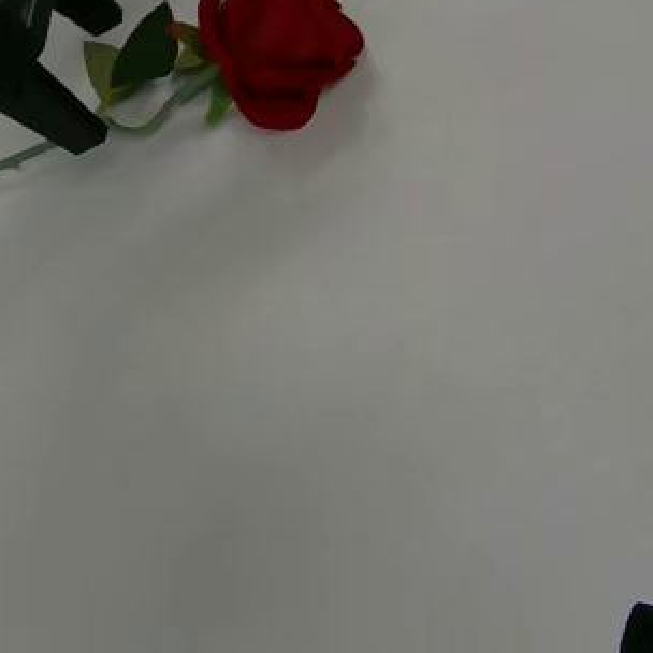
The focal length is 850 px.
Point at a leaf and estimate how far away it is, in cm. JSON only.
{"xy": [151, 50], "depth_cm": 44.6}
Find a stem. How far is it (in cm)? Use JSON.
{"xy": [16, 160], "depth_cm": 48.7}
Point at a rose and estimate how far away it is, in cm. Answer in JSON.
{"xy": [280, 35], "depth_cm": 38.2}
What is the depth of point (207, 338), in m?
0.403
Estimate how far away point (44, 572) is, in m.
0.392
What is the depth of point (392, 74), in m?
0.415
